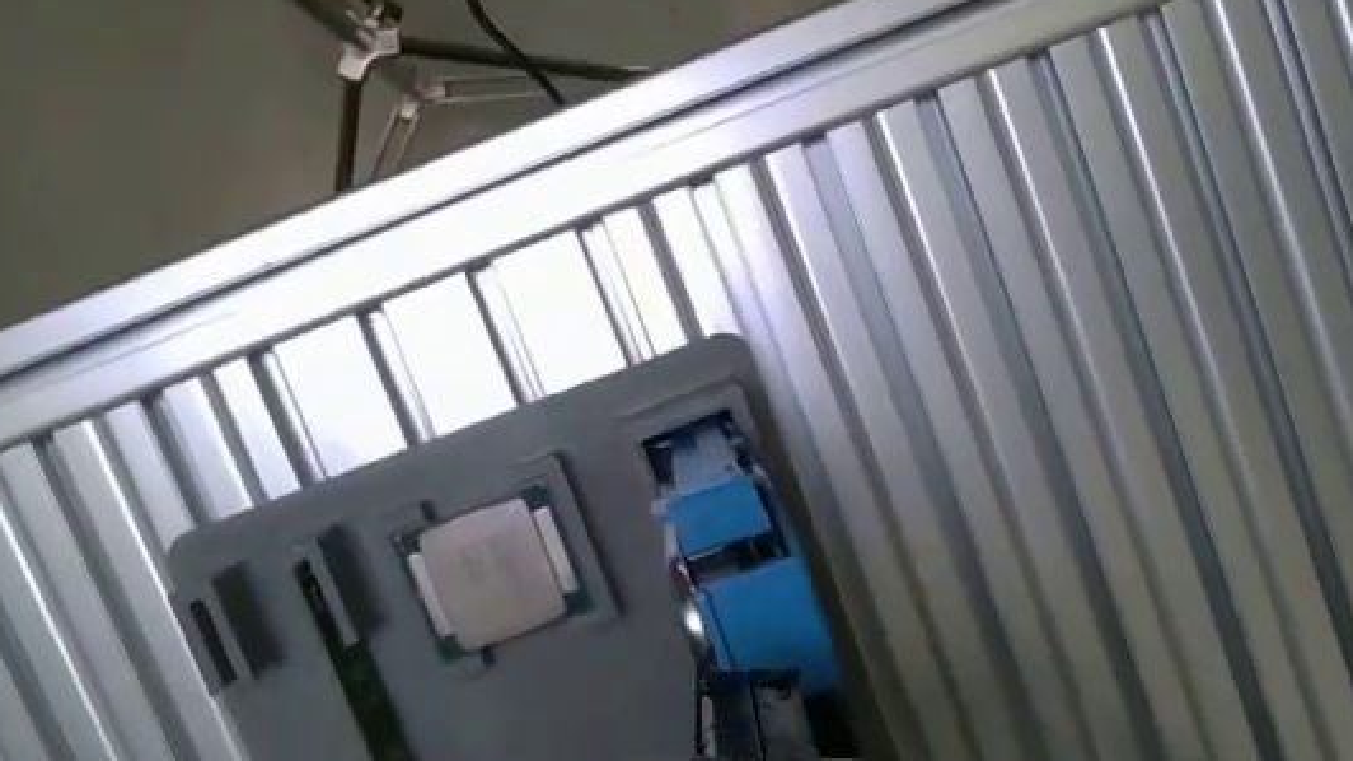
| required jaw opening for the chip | 48 mm |
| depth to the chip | 319 mm |
